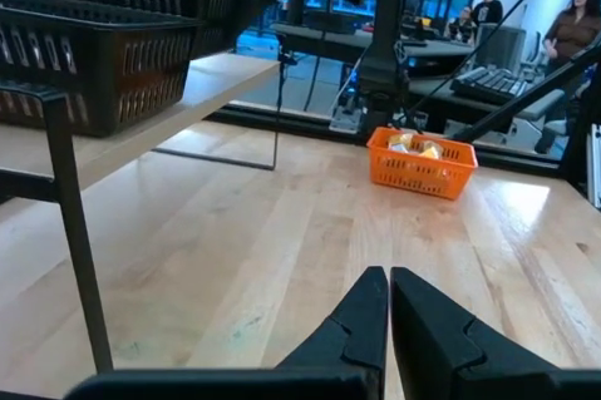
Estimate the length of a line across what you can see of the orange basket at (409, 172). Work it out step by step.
Real span ≈ 14.3 cm
Edge pixels: (368, 152), (470, 173)
Apparent span = sqrt((470 - 368)^2 + (173 - 152)^2) = 104 px
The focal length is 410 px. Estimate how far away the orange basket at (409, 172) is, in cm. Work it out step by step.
Depth = focal length * real span / apparent span = 410 * 14.3 / 104 = 56.4 cm
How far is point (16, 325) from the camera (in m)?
0.28
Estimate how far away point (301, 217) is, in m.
0.48
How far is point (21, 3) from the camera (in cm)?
26.5
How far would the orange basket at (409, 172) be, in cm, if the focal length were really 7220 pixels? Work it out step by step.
Depth = focal length * real span / apparent span = 7220 * 14.3 / 104 = 992.8 cm
